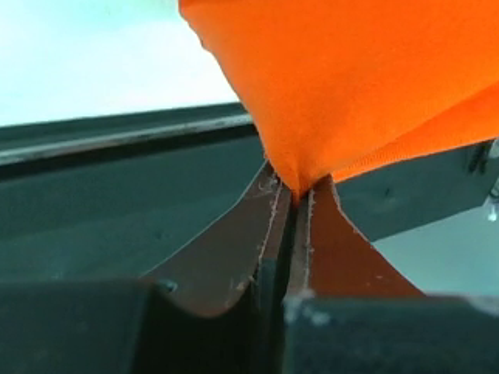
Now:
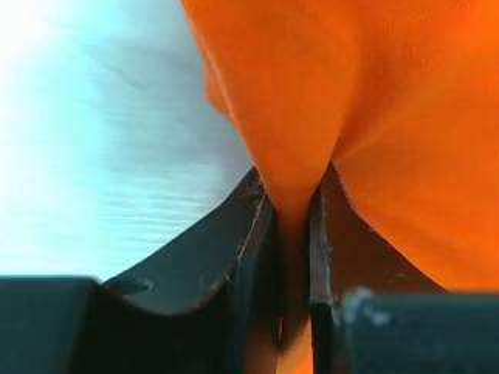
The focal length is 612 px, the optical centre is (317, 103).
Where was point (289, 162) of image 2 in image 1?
moved
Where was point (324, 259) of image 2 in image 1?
on the gripper
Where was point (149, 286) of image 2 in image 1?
on the gripper
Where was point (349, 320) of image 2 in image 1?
on the gripper
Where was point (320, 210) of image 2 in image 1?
on the gripper
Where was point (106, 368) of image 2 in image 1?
on the gripper
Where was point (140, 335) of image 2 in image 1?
on the gripper
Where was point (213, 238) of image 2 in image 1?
on the gripper
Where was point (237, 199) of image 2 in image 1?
on the gripper
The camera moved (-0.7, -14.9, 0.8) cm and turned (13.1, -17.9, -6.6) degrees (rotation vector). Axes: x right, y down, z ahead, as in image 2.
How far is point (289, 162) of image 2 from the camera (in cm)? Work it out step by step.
In image 1: it moved, so can't triangulate
Depth: about 13.2 cm
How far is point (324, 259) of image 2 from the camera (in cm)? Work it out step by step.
In image 1: it moves with the camera, so can't triangulate
Depth: about 8.6 cm
